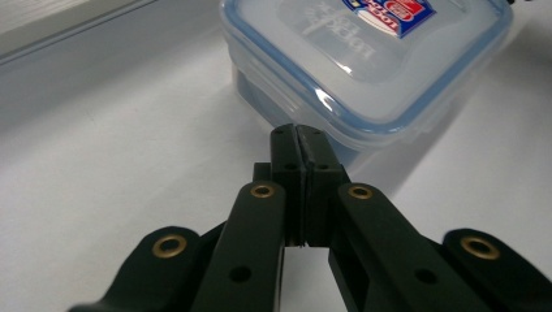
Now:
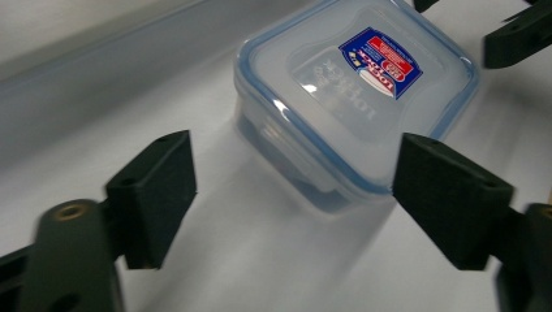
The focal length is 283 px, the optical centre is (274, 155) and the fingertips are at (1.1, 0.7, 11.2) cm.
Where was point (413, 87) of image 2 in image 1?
[423, 27]
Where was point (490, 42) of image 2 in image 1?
out of view
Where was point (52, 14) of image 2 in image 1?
out of view
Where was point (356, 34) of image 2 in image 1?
out of view
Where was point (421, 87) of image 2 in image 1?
[433, 27]
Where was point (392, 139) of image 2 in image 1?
[394, 79]
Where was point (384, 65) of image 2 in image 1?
[388, 5]
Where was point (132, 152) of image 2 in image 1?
[133, 114]
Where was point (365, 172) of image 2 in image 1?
[362, 111]
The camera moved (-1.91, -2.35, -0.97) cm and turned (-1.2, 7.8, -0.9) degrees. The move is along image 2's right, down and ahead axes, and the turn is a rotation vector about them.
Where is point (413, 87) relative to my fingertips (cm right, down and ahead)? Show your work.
Match in image 1: (423, 27)
Lens distortion: small
Without the rotation = (423, 27) rotated by (1.2, -7.8, 0.9) degrees = (380, 30)
Shift in y = 30 - 87 = -57 px
Pixels from centre = 30 - 155 = -125 px
Depth = (focal length × move down - pixels from centre × move ahead) / shift = (283 × (-2.35) - (-125) × (-0.97)) / (-57) = (-665.05 - 121.25) / (-57) = -786.3 / (-57) = 13.8 cm
Right of the camera = (x - centre x) × depth / focal length = (413 - 274) × 13.8 / 283 = 6.8 cm
Down from the camera = (y - centre y) × depth / focal length = (87 - 155) × 13.8 / 283 = -3.3 cm
From the fingertips = (right, down, depth) - fingertips = (6.8, -3.3, 13.8) - (1.1, 0.7, 11.2) = (5.7, -4.0, 2.6) cm
Between the fingers? no
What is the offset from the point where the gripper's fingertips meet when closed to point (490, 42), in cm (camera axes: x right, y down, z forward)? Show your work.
Match in image 1: out of view, so can't triangulate
Depth by eye ≈ 14.7 cm
Right of the camera ≈ 11.3 cm
Down from the camera ≈ -6.0 cm
From the fingertips = (right, down, depth) - fingertips = (11.3, -6.0, 14.7) - (1.1, 0.7, 11.2) = (10.2, -6.7, 3.5) cm
Between the fingers? no
